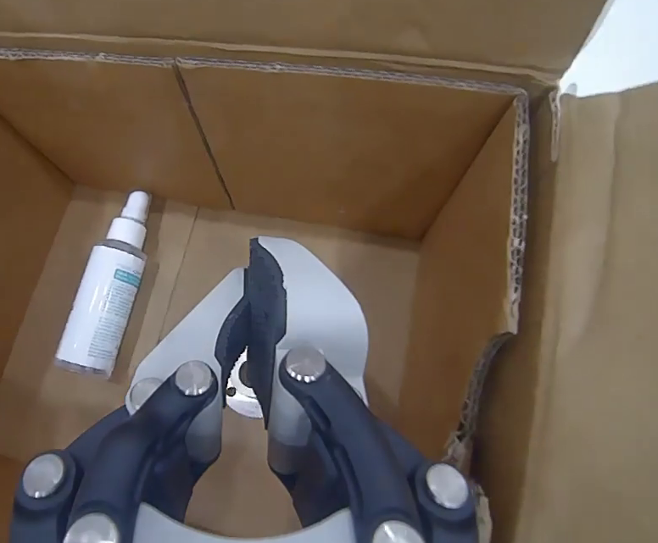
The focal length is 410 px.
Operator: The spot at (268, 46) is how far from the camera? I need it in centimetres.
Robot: About 16.5 centimetres.
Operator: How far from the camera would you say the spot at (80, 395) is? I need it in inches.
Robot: The depth is 10.7 inches.
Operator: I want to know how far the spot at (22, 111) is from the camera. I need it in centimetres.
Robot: The spot at (22, 111) sits about 21.9 centimetres away.
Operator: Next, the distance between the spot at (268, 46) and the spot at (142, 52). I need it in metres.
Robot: ~0.062 metres
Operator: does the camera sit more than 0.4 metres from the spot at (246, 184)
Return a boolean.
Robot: False
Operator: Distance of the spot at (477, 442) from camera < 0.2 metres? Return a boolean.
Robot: True
